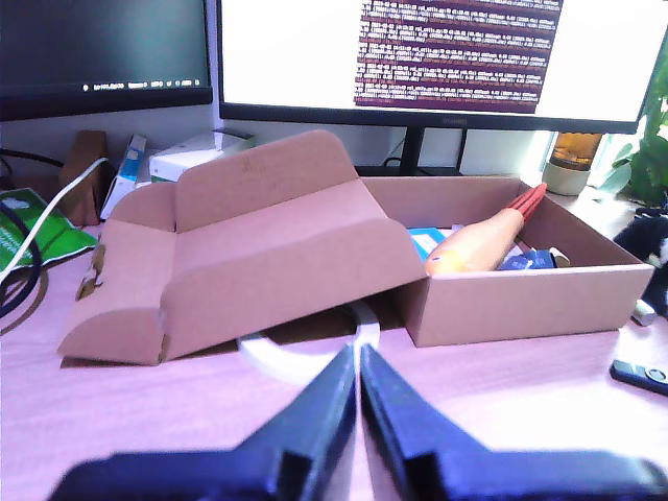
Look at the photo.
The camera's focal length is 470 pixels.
Give a pixel on a cardboard box, and its distance along the optical axis in cm.

(522, 297), 37.8 cm

